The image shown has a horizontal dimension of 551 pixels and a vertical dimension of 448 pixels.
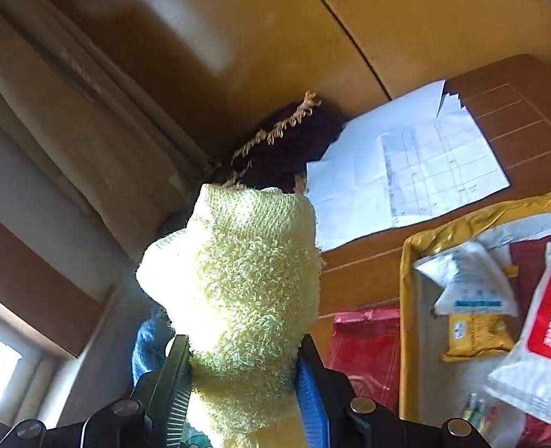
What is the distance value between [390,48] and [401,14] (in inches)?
2.71

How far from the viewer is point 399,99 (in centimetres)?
55.5

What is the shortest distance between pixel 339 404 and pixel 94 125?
57.2cm

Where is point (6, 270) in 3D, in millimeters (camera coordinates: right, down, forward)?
(-391, 59, 368)

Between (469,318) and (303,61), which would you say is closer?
(469,318)

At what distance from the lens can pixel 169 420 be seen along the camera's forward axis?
7.0cm

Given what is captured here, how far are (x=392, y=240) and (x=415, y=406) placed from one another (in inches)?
7.75

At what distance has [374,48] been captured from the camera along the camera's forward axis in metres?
0.520

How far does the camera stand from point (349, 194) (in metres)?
0.461

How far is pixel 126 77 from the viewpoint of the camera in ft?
2.001

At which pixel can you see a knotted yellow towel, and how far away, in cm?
(240, 296), 9.9 cm

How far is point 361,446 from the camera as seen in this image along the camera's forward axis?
0.066 metres

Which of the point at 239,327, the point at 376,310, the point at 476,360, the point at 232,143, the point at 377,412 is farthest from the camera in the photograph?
the point at 232,143

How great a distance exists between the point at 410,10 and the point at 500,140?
28.6 cm

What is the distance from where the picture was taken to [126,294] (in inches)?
20.62

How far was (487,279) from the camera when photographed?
20.0 cm

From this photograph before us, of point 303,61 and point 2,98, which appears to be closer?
point 2,98

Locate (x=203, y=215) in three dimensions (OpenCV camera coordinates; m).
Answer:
(-0.025, -0.003, 0.117)
